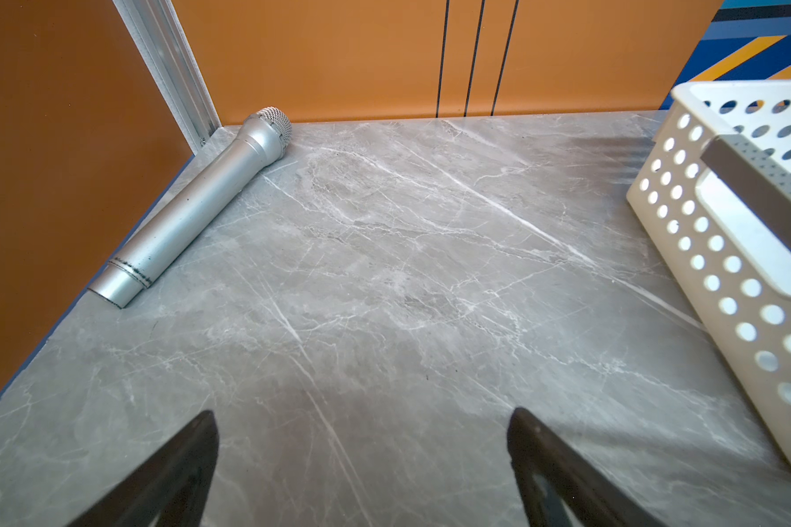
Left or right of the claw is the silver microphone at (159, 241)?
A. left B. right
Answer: A. left
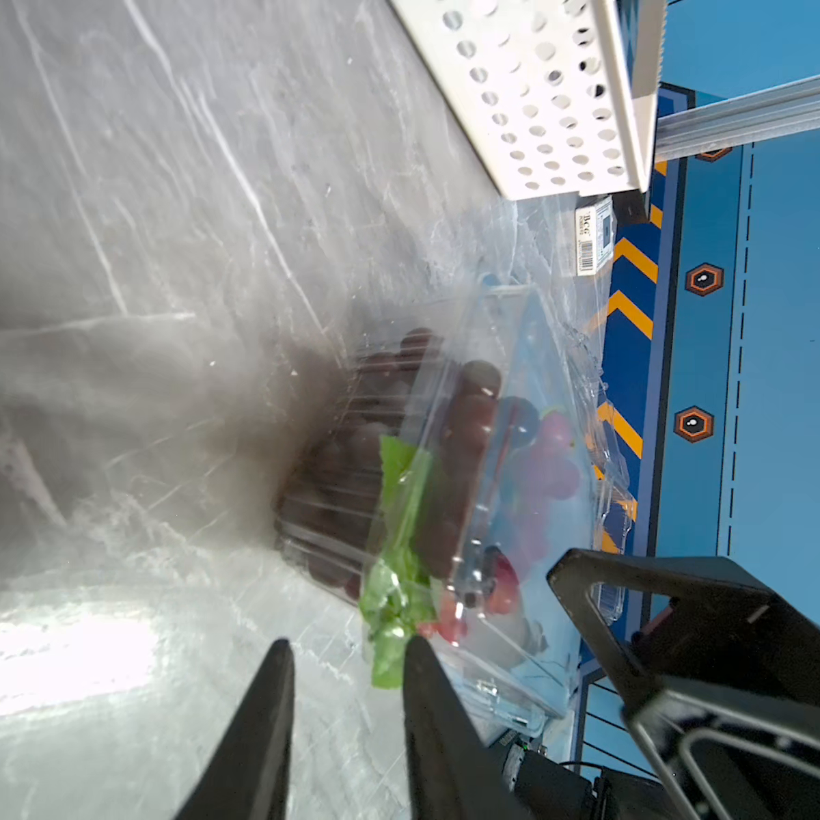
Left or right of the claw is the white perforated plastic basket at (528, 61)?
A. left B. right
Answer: B. right
